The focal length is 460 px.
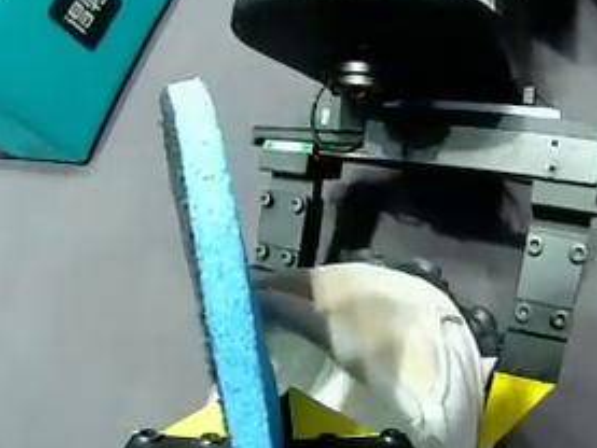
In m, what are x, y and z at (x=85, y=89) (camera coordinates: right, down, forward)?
(-0.168, -0.107, 0.322)

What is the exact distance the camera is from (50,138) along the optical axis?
307 millimetres

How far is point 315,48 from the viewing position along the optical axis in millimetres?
103

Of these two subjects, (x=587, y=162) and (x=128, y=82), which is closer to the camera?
(x=587, y=162)

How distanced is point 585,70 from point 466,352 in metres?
0.18

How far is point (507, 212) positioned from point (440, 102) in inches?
3.44

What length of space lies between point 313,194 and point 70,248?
227 mm

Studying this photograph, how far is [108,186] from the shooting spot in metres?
0.32

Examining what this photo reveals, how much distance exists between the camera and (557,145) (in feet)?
0.37

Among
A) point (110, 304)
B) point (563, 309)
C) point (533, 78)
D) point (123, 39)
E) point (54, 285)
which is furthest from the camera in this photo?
point (123, 39)

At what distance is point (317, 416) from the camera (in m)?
0.10

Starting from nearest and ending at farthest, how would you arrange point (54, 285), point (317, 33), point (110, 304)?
point (317, 33), point (110, 304), point (54, 285)

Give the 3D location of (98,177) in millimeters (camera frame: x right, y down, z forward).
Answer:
(-154, -36, 326)

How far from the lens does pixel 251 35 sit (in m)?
0.10

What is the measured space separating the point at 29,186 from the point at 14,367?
0.551ft

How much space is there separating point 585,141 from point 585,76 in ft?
0.43

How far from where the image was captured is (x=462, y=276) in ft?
0.64

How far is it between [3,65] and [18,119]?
4.3cm

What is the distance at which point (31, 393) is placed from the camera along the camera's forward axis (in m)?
0.28

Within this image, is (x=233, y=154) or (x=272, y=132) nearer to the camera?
(x=272, y=132)

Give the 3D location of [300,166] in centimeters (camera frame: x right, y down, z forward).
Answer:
(0.1, -2.1, 17.0)

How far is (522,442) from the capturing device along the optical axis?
0.16 m

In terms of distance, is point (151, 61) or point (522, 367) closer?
point (522, 367)
